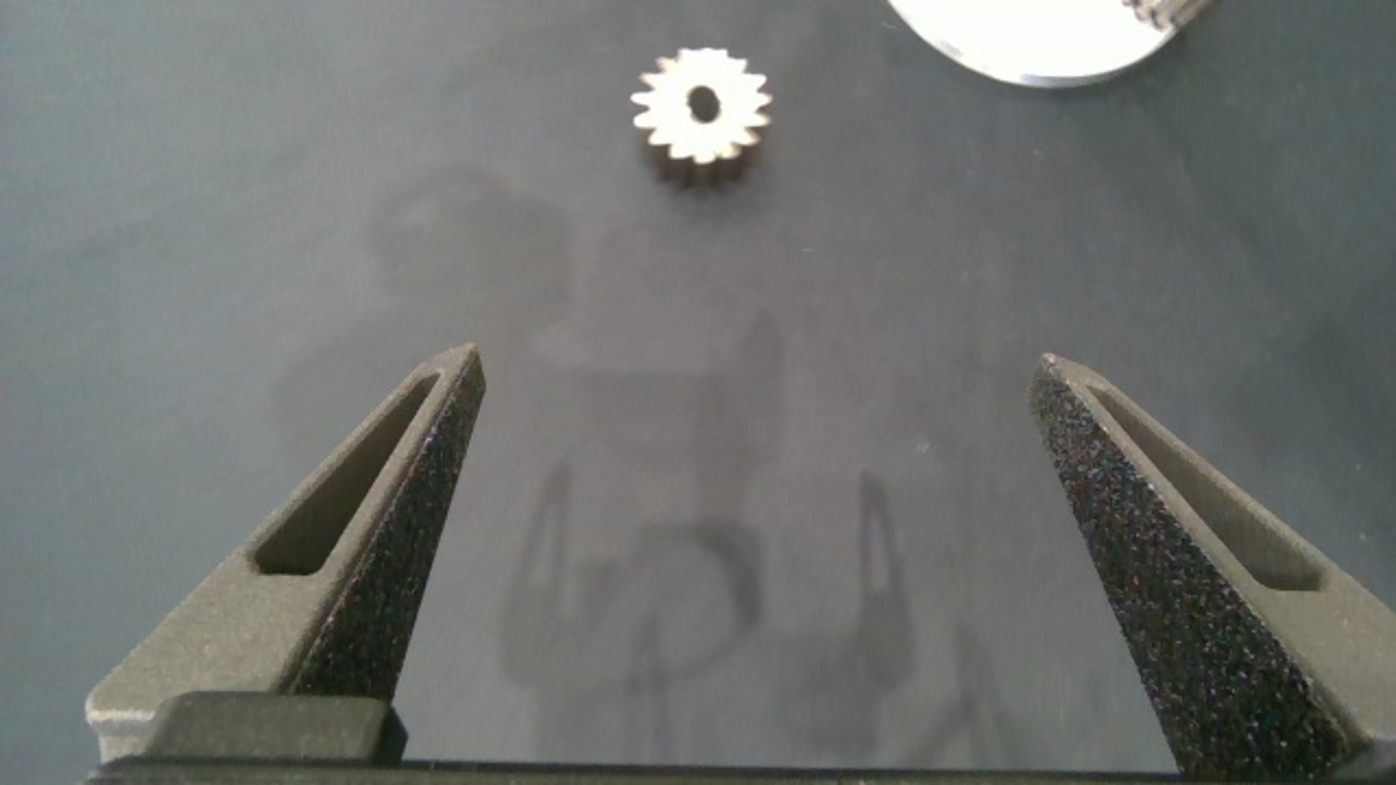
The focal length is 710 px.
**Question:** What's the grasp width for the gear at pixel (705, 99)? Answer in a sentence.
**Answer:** Edge to edge, the gear at pixel (705, 99) spans 4.2 cm.

